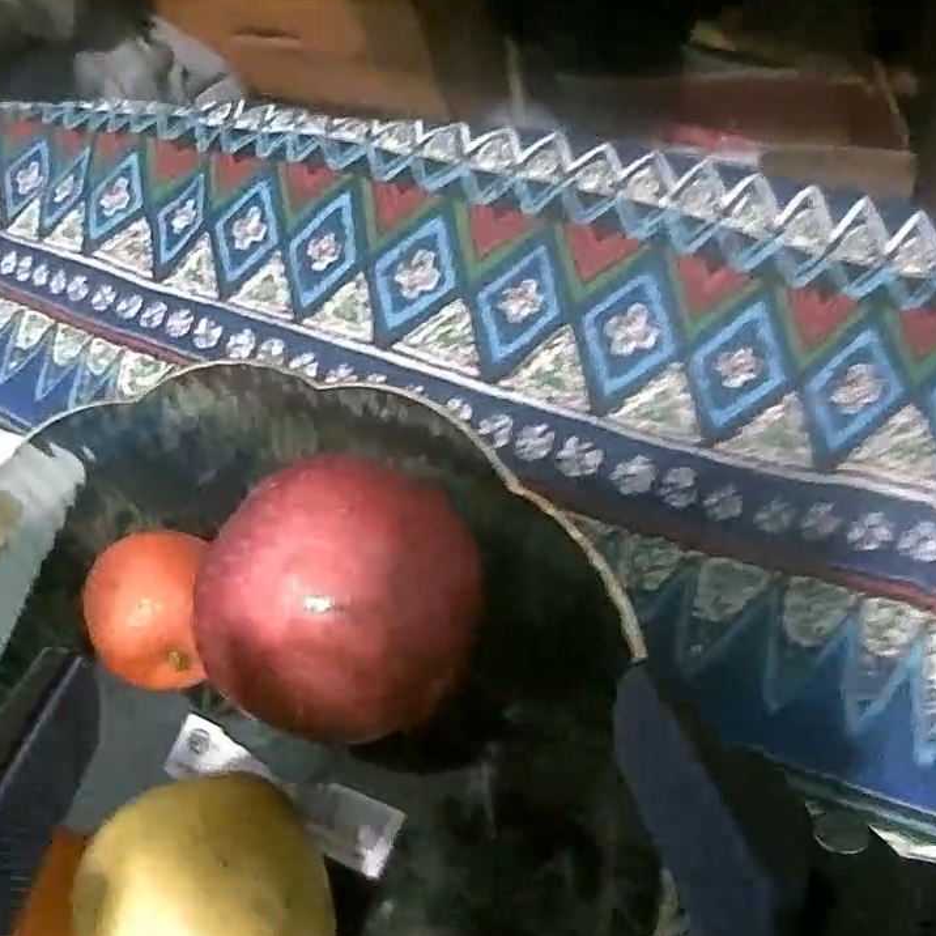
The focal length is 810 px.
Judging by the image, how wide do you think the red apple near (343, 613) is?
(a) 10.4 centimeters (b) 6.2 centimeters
b
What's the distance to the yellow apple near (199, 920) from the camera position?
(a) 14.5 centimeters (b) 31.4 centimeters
a
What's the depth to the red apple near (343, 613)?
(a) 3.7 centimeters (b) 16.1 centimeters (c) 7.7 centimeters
b
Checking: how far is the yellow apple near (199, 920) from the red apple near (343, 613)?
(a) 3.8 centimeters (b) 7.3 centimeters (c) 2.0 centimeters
b
